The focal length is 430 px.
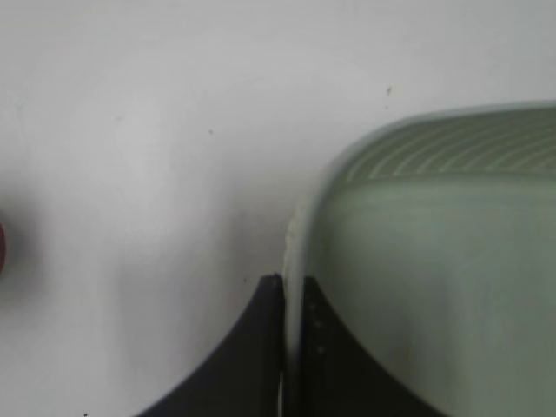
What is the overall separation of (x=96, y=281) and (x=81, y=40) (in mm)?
117

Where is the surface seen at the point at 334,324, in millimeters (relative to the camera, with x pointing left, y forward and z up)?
(-12, 91, -28)

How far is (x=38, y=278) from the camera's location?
0.688ft

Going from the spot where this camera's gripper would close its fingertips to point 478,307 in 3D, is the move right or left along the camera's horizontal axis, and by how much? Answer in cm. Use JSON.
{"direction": "right", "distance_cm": 8.3}

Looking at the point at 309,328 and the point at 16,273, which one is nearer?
the point at 309,328

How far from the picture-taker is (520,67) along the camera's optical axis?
0.243 metres

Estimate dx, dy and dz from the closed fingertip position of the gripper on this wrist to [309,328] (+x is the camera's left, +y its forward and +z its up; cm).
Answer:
(-0.4, -3.1, 0.4)

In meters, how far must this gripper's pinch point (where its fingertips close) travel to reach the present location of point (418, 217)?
0.089

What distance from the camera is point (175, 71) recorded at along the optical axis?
0.216 meters

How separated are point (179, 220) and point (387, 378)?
0.163 metres

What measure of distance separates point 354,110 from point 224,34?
7.9 cm

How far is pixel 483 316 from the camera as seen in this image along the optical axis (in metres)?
0.184

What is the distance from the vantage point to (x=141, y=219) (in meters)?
0.216

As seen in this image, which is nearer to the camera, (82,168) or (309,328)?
(309,328)

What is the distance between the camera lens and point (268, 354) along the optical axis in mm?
81

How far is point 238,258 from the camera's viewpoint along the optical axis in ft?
0.740

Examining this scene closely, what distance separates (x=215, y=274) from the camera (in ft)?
0.735

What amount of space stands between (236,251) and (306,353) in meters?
0.145

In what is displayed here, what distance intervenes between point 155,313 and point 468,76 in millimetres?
211

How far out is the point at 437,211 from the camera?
18.6cm

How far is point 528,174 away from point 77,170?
0.210m

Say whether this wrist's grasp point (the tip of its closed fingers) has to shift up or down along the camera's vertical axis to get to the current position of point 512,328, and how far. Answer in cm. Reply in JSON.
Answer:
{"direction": "down", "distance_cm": 2.6}

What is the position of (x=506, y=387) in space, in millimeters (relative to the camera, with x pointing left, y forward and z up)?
(-97, 183, -82)

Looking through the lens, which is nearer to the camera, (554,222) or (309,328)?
(309,328)

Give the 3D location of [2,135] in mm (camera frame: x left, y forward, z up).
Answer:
(130, 204, 28)
